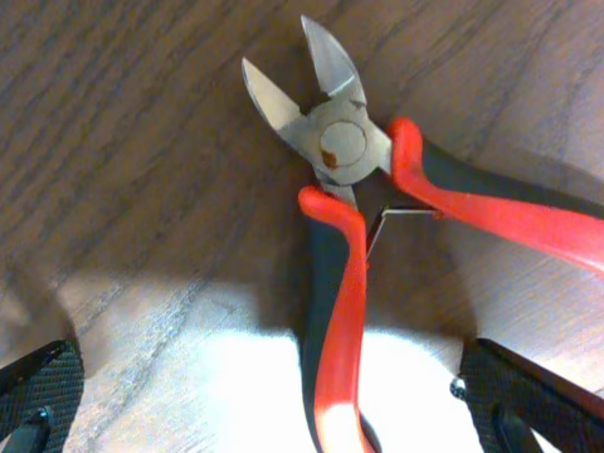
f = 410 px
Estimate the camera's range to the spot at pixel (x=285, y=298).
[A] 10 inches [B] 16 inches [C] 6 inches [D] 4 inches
D

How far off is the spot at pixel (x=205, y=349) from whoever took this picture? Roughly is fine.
4 inches

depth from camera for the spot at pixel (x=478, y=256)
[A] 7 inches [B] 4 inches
B

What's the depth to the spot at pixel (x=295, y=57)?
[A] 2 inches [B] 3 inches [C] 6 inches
B

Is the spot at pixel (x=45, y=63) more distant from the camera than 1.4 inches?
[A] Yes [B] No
A

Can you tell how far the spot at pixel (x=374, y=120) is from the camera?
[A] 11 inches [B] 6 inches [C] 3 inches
C

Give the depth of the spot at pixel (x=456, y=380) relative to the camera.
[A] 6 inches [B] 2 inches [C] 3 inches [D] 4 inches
D

